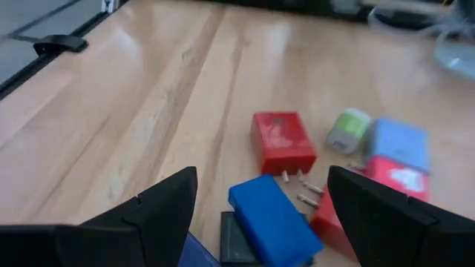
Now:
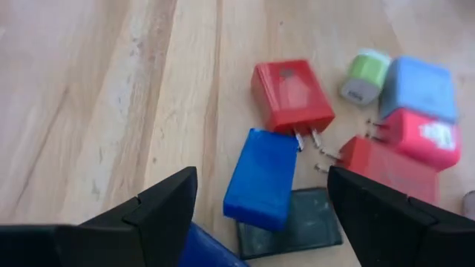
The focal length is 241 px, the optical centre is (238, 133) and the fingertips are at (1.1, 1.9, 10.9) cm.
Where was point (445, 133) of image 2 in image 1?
[414, 178]
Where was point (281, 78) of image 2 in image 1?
[274, 124]
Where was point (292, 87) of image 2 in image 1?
[283, 131]
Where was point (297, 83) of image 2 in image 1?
[288, 129]
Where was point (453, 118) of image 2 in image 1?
[426, 169]
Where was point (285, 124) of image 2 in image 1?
[273, 159]
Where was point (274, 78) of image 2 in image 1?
[268, 123]
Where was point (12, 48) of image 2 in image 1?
[76, 87]
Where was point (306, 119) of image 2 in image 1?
[292, 156]
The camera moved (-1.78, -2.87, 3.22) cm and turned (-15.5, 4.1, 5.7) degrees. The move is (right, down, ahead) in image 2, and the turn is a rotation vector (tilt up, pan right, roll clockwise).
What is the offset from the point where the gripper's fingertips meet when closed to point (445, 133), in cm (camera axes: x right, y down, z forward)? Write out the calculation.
In image 1: (414, 178)
Lens distortion: small
Without the rotation = (414, 178) rotated by (15.5, -4.1, -5.7) degrees = (388, 96)
Parallax in x = 388 - 445 = -57 px
Pixels from centre = 388 - 238 = 150 px
Depth = (focal length * move right - pixels from centre * move ahead) / parallax = (241 * (-1.78) - 150 * 3.22) / (-57) = (-428.98 - 483) / (-57) = -911.98 / (-57) = 16.0 cm
Right of the camera ~ 14.0 cm
Down from the camera ~ 0.0 cm
From the fingertips = (right, down, depth) - fingertips = (14.0, 0.0, 16.0) - (1.1, 1.9, 10.9) = (12.9, -1.9, 5.1) cm
Is that point where the fingertips would close? no
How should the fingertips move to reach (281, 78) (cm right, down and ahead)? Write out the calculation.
In image 1: (274, 124)
Lens distortion: small
Without the rotation = (274, 124) rotated by (15.5, -4.1, -5.7) degrees = (253, 54)
Parallax in x = 253 - 281 = -28 px
Pixels from centre = 253 - 238 = 15 px
Depth = (focal length * move right - pixels from centre * move ahead) / parallax = (241 * (-1.78) - 15 * 3.22) / (-28) = (-428.98 - 48.3) / (-28) = -477.28 / (-28) = 17.0 cm
Right of the camera = (x - centre x) * depth / focal length = (281 - 238) * 17.0 / 241 = 3.0 cm
Down from the camera = (y - centre y) * depth / focal length = (78 - 133) * 17.0 / 241 = -3.9 cm
From the fingertips = (right, down, depth) - fingertips = (3.0, -3.9, 17.0) - (1.1, 1.9, 10.9) = (1.9, -5.8, 6.1) cm
Is that point where the fingertips would close? no
